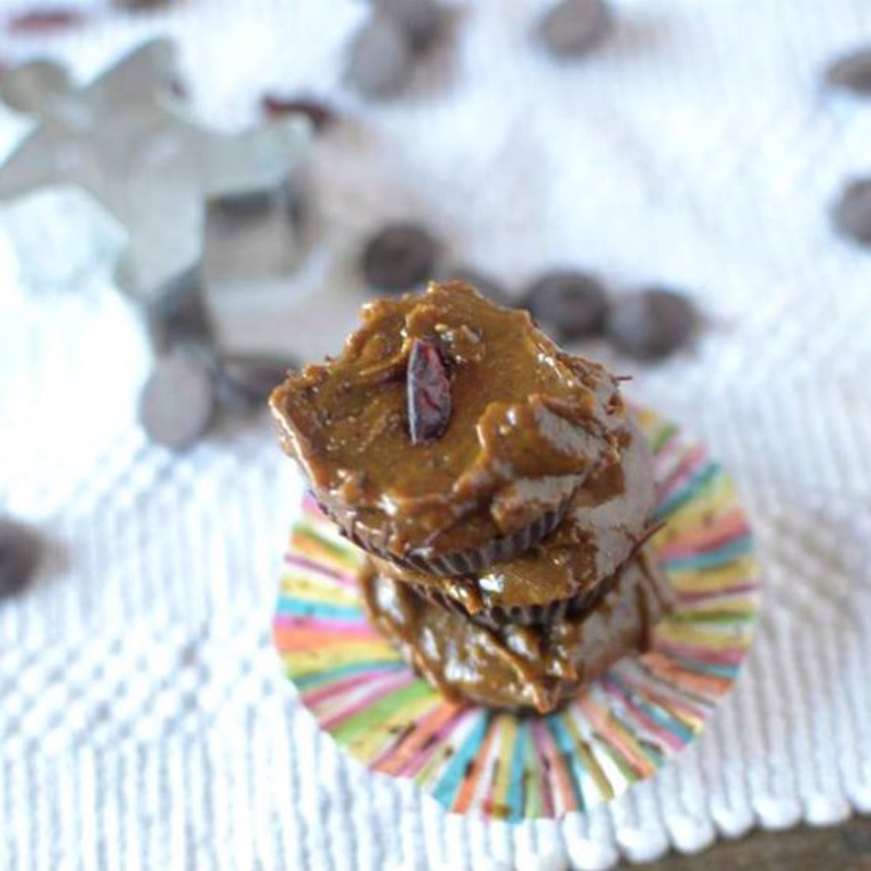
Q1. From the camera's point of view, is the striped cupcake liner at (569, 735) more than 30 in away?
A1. No

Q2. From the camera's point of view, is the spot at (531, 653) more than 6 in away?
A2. Yes

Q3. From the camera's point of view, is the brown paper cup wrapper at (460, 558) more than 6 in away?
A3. Yes

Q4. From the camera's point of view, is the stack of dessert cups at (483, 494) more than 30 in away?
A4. No

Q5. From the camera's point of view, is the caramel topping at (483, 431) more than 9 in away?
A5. Yes

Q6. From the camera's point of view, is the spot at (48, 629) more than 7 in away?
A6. Yes

